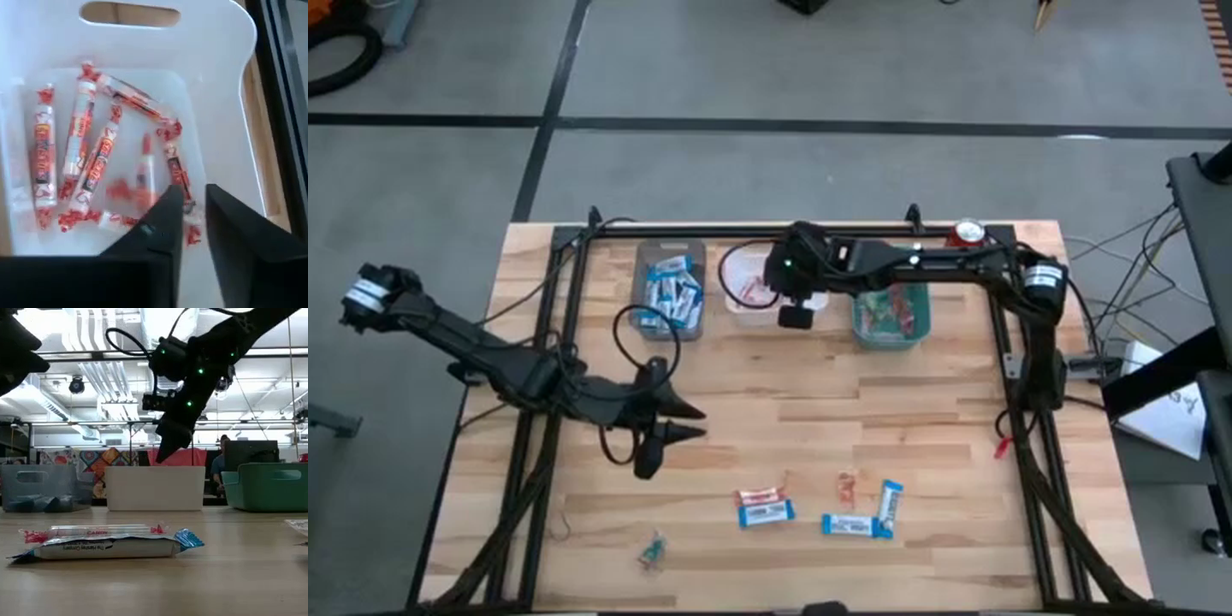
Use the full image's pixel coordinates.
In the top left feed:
[INFO] pre-approach gripper alignment for the white plastic bin near x=118, y=128 (cm): left by 4.8, up by 0.4
[INFO] the white plastic bin near x=118, y=128 forward offset from the jaw tips along the approach axis (cm): 8.8
